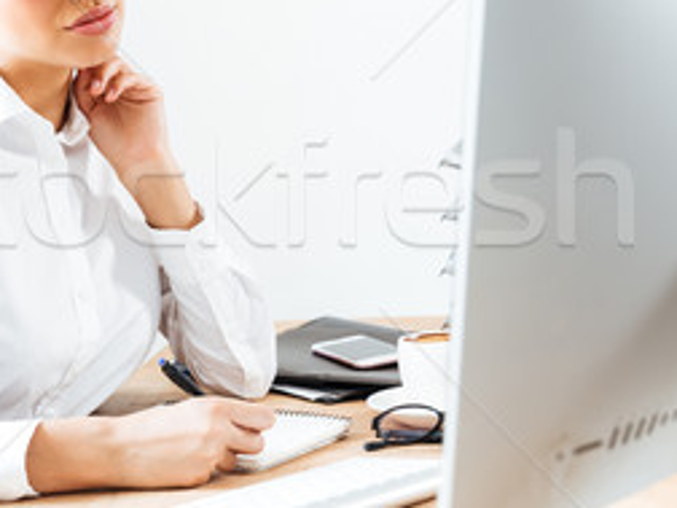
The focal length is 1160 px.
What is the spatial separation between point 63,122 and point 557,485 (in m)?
0.97

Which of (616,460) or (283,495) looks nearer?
(616,460)

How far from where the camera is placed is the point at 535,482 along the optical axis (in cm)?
59

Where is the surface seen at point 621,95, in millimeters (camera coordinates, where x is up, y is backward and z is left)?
(77, -565, -136)

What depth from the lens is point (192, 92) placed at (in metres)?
2.35

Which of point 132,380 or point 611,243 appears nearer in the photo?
point 611,243

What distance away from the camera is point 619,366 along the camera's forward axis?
0.62 metres

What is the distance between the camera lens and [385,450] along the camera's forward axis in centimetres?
108

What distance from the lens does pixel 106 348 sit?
51.3 inches

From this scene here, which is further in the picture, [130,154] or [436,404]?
[130,154]

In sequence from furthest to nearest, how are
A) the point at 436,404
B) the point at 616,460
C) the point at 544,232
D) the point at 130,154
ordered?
the point at 130,154 → the point at 436,404 → the point at 616,460 → the point at 544,232

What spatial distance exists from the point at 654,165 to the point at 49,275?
80cm

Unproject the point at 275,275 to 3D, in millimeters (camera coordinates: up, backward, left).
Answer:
(-44, -2407, 133)

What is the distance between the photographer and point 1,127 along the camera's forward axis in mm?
1266

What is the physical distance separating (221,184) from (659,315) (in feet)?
5.87

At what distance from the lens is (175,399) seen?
137cm

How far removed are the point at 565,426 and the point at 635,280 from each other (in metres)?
0.08

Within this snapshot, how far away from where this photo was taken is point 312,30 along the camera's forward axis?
7.58 ft

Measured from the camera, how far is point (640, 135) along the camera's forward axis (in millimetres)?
581

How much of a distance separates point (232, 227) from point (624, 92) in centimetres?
186

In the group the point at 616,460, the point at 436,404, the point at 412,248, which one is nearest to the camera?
the point at 616,460

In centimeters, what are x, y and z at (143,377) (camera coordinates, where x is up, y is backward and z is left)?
(-16, -151, 25)

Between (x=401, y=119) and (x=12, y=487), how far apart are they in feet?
4.88
